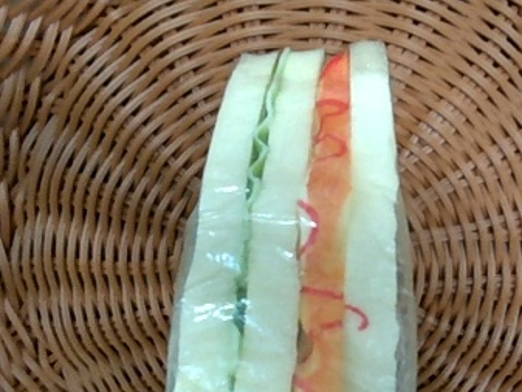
What distance is there between pixel (x=333, y=348) and the sandwich near (x=291, y=348) in centimetres?
=> 0.9cm
Based on this photo, what's the distance between pixel (x=431, y=177) and pixel (x=92, y=364) in centimetres?
=> ~14.4cm
How far from the camera would you say the sandwich near (x=291, y=348) is in centimetres?
=> 12.9cm, roughly.
Looking at this photo, what's the depth of pixel (x=163, y=281) in centimetres?
=> It's about 22.3cm away.
How far off is pixel (x=92, y=364) from whoever took this picture in centimetres?
=> Somewhere near 23.4cm.
Please determine how far apart pixel (x=53, y=198) and pixel (x=22, y=368) are. Report lengths in centimetres.
=> It's about 6.6cm.
What is the direct line distance between pixel (x=289, y=309) and pixel (x=163, y=281) in centimetres?
=> Best guess: 9.8cm.
How far away does pixel (x=53, y=198) sit from the point where this was shot in centimetres?
=> About 22.3cm from the camera.
